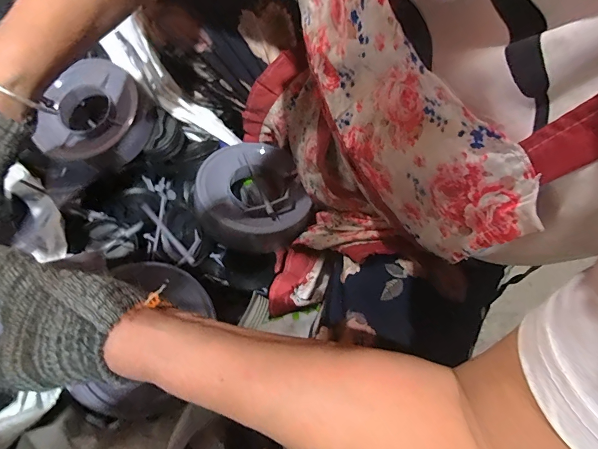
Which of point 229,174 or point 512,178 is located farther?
point 229,174

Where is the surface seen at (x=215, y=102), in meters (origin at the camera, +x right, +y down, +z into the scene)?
(-0.133, -0.191, 0.560)

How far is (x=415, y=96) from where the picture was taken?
20.0cm

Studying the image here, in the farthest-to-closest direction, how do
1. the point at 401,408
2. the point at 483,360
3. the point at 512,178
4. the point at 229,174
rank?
the point at 229,174, the point at 483,360, the point at 401,408, the point at 512,178

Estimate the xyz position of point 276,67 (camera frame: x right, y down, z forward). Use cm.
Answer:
(-2.8, -19.5, 44.4)

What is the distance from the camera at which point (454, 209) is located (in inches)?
8.35

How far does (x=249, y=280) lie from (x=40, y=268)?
292 mm

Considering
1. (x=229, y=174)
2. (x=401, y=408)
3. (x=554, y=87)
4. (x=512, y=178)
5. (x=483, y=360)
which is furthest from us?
(x=229, y=174)

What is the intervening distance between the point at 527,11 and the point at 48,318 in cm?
27.0

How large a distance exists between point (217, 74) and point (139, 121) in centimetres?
12.1

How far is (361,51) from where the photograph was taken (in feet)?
0.650

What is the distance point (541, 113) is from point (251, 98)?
385 mm

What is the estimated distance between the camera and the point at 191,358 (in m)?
0.198

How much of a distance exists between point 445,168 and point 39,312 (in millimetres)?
231

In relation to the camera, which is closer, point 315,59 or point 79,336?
point 79,336

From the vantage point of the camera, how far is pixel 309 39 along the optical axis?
0.262m

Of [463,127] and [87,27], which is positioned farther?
[87,27]

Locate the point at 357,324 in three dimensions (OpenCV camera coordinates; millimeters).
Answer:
(50, 86, 311)

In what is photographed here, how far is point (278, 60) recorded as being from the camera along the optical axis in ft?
1.442

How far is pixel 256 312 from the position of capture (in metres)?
0.465

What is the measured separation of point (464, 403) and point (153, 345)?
0.571ft

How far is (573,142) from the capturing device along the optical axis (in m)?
0.146

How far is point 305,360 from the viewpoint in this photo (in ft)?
0.703
